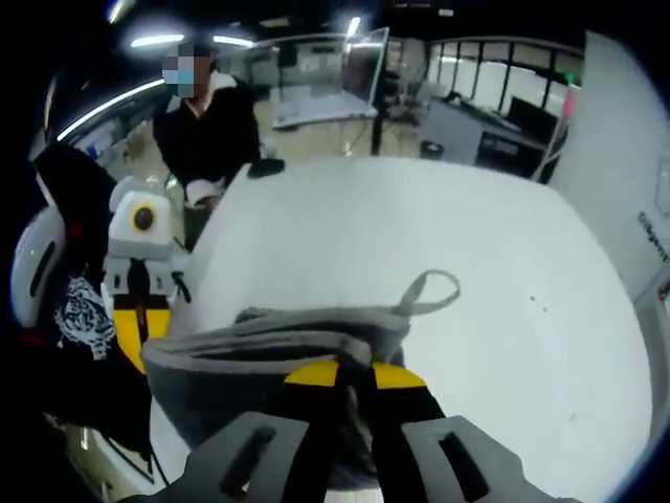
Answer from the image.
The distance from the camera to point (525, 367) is 8.6 in.
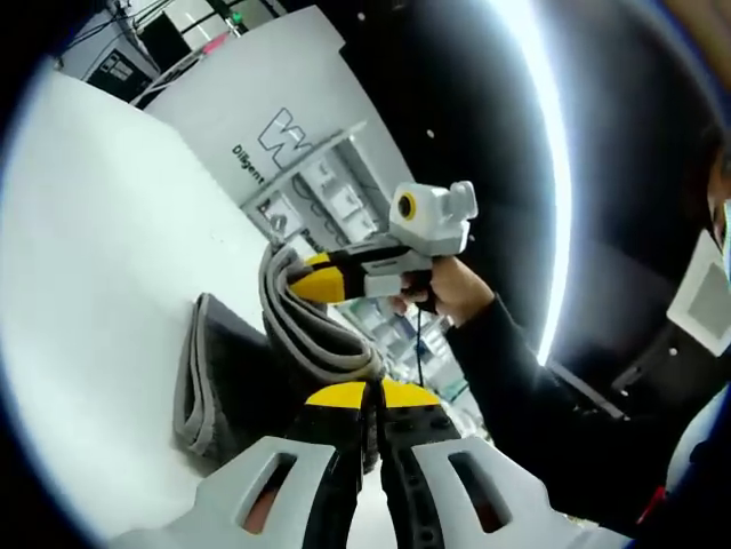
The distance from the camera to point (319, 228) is 116.2 in.
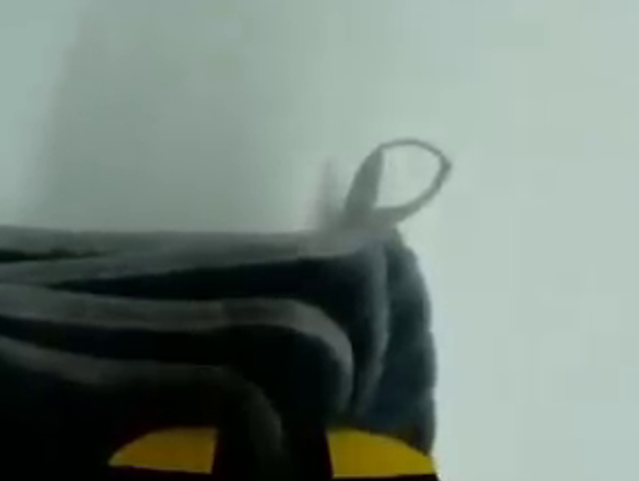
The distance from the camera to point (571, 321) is 6.7 in.
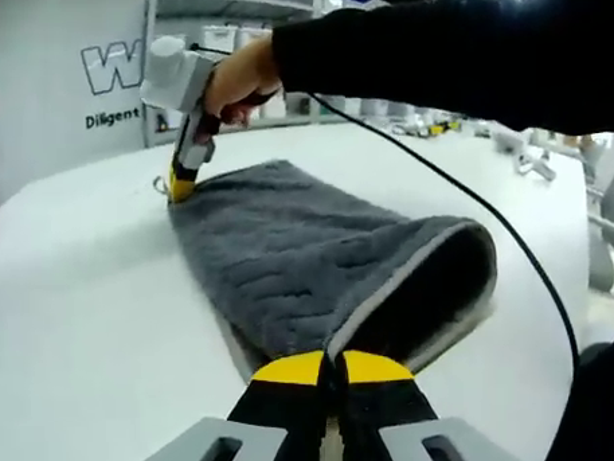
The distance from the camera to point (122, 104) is 76.1 in.
